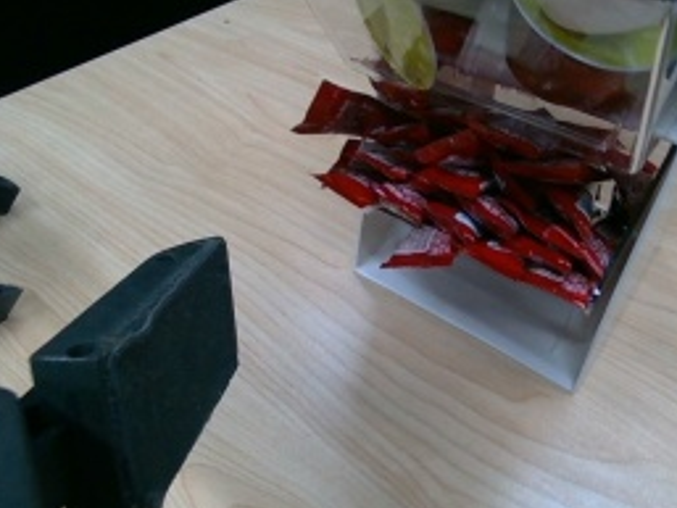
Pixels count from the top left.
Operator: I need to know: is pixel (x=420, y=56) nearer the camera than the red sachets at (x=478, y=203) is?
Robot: yes
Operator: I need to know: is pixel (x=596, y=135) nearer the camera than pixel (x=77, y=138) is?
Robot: yes
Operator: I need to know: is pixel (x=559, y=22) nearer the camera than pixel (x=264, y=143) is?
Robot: yes
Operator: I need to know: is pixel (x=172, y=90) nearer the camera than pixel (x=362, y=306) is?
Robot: no
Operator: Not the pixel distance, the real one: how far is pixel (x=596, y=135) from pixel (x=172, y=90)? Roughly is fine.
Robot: about 39 cm
